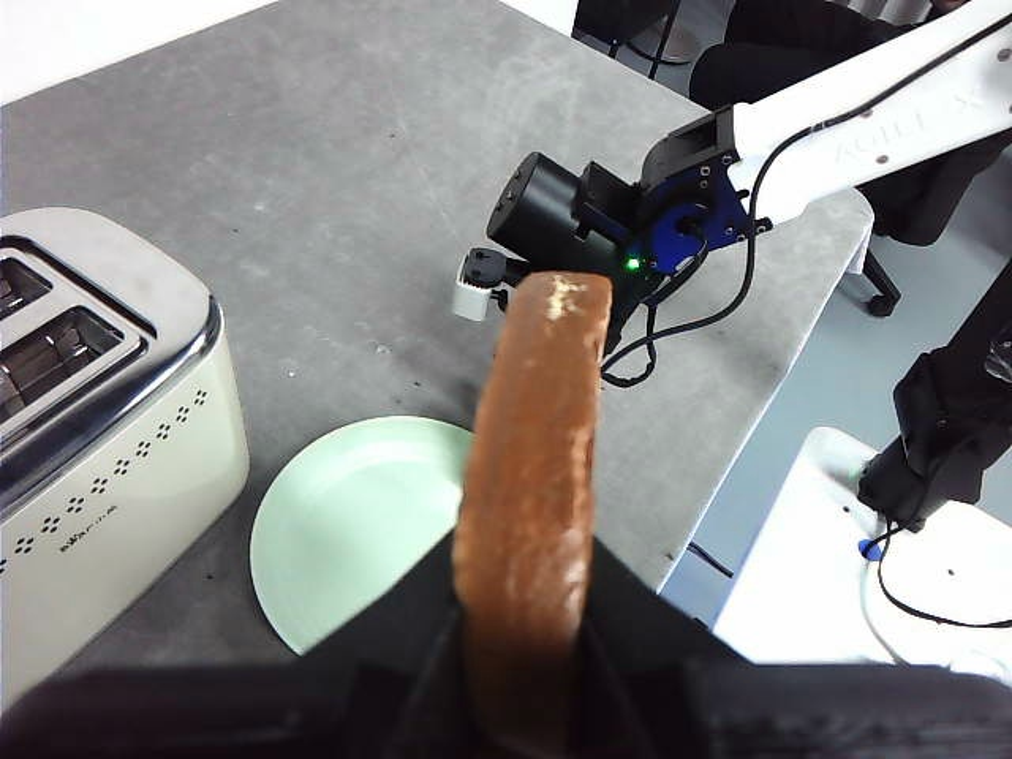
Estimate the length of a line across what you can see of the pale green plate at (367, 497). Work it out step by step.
True span ≈ 18.5 cm
Edges: (259, 602), (444, 423)
Apparent span = √((444 - 259)² + (602 - 423)²) = 257 px
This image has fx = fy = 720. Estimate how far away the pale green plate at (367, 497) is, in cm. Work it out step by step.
Distance from the camera = focal length · true span / apparent span = 720 · 18.5 / 257 = 51.8 cm
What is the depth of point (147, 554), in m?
0.43
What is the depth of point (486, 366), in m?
0.63
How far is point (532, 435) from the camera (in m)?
0.09
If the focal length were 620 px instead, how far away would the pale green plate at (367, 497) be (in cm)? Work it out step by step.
Distance from the camera = focal length · true span / apparent span = 620 · 18.5 / 257 = 44.6 cm
